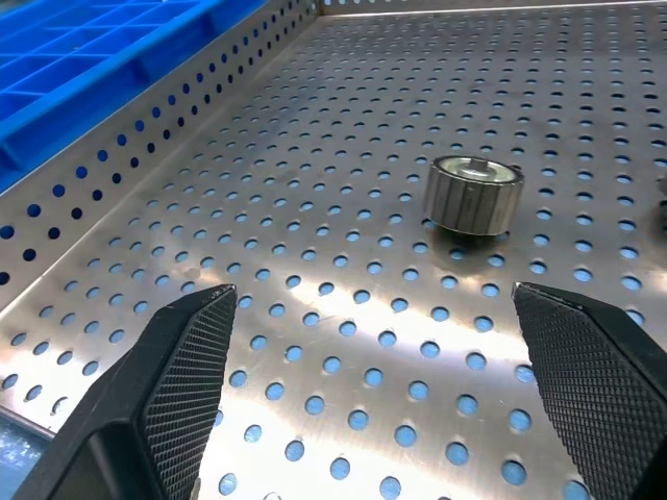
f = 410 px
Question: How far is pixel (42,335) from me, looking through this camera?
1. 4 inches
2. 8 inches
Answer: 2.

Question: How far is the roller at (475,193) from me, looking through this camera?
1. 4 inches
2. 7 inches
Answer: 2.

Question: How far is pixel (235,41) from me, looking through this camera?
1. 13 inches
2. 9 inches
3. 19 inches
Answer: 1.

Question: How far is pixel (251,398) from me, looking through this camera?
1. 6 inches
2. 10 inches
Answer: 1.

Question: How far is pixel (253,316) from me, looking through this camera?
1. 39 inches
2. 13 inches
3. 7 inches
4. 22 inches
Answer: 3.

Question: How far is pixel (72,165) from me, looking through this camera?
1. 13 inches
2. 20 inches
3. 9 inches
4. 6 inches
Answer: 3.

